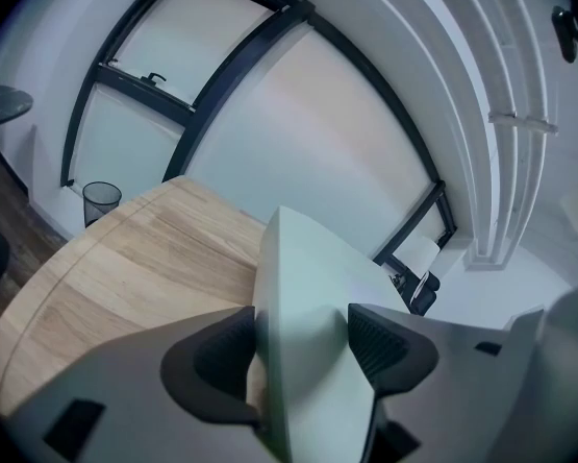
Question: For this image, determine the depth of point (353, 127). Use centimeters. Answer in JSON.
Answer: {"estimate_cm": 78}

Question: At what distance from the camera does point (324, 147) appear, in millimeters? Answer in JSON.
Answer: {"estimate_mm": 818}

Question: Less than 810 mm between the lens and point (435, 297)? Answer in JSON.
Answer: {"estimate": false}

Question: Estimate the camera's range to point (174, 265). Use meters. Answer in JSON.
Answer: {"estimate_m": 0.21}

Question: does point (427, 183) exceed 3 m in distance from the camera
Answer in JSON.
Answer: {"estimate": false}

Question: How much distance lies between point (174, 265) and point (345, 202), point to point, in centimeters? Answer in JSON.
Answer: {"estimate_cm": 100}

